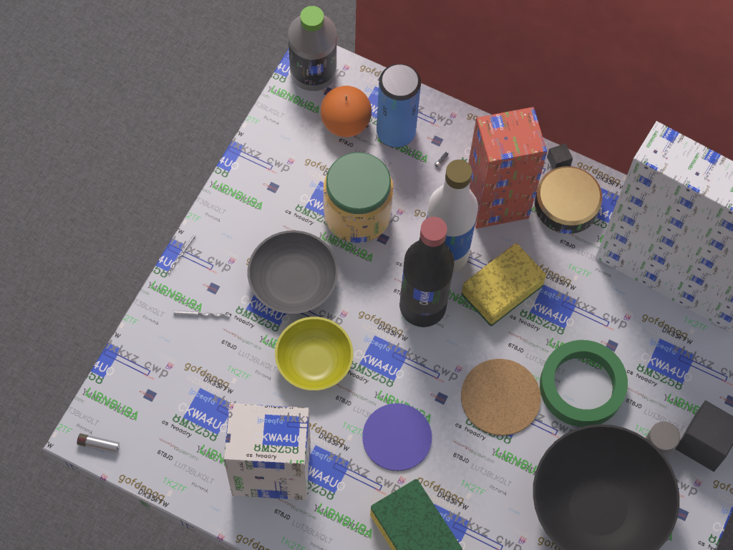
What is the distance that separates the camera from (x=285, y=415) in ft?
5.710

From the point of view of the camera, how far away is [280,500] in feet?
6.098

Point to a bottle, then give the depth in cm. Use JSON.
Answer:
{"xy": [456, 210], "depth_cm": 183.1}

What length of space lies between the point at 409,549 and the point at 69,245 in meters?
1.317

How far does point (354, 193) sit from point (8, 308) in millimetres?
1150

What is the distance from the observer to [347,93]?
2012 millimetres

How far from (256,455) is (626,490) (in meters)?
0.465

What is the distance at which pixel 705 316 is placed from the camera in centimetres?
195.7

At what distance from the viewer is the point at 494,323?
6.396ft

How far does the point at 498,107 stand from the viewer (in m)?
2.451

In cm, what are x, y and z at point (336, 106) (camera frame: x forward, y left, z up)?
(200.6, 3.9, 21.9)

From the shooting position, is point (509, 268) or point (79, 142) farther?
point (79, 142)

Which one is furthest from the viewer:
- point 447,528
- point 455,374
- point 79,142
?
point 79,142

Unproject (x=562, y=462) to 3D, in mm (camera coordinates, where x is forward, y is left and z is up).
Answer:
(1860, -236, -227)

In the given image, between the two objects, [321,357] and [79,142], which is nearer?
[321,357]

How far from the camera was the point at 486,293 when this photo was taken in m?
1.933

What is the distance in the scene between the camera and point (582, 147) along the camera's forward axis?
2.437 m

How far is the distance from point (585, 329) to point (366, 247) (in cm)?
30.0

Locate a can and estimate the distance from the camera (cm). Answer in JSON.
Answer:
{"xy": [398, 104], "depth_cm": 194.2}
